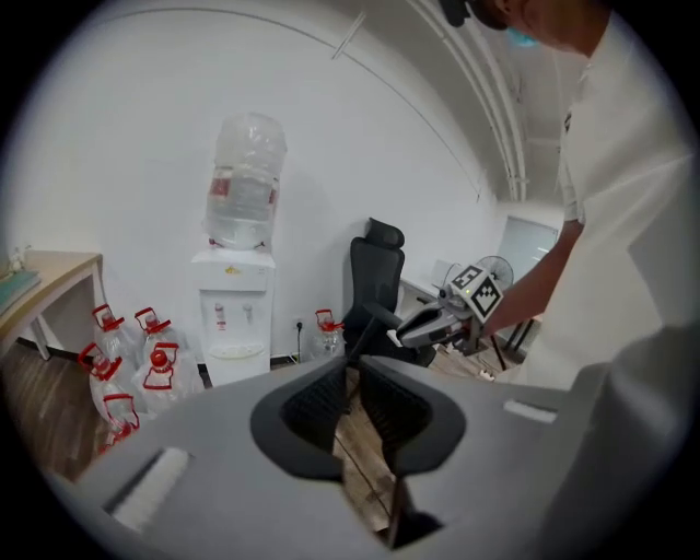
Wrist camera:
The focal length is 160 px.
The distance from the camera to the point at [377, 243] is 109 centimeters.
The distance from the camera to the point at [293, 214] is 82 centimeters.
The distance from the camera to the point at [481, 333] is 25 centimeters.
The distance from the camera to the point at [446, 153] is 128 centimeters.
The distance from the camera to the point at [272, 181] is 52 centimeters.
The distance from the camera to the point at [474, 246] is 228 centimeters.
